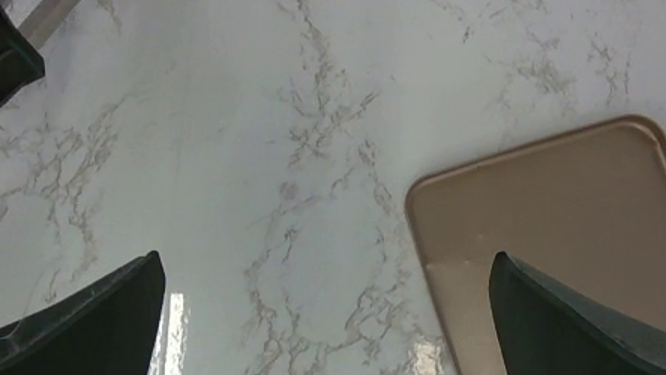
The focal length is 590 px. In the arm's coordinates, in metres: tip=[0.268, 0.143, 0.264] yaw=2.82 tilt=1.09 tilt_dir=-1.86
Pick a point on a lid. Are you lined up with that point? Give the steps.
Lid: pixel (575, 251)
Where the gripper would land if lowered vertically: (350, 305)
Offset right in the picture ≈ 0.151 m
Offset up in the picture ≈ 0.033 m
Picture right, in the arm's axes = (cos(yaw), sin(yaw)) = (cos(2.82), sin(2.82)) = (-0.949, 0.316)
Picture up, in the arm's axes = (-sin(yaw), cos(yaw)) = (-0.316, -0.949)
Move = offset right × picture right + offset up × picture up = 0.151 × (-0.949, 0.316) + 0.033 × (-0.316, -0.949) = (-0.154, 0.016) m
Target = tip + move = (0.268, 0.143) + (-0.154, 0.016) = (0.114, 0.159) m
Length of the move = √((-0.154)² + 0.016²) = 0.155 m
Lined up (within 0.02 m)? 0.155 ≥ 0.02, so no
